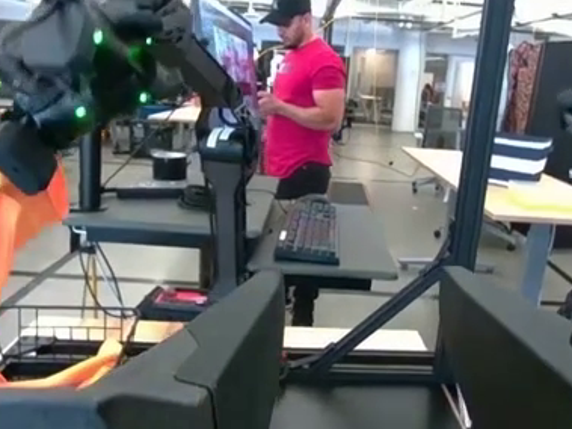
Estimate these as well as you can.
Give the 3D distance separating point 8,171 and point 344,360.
63.1cm
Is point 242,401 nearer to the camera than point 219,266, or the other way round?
Point 242,401
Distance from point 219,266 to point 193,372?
72.5cm
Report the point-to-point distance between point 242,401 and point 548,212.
229.7cm
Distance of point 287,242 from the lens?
122.3cm
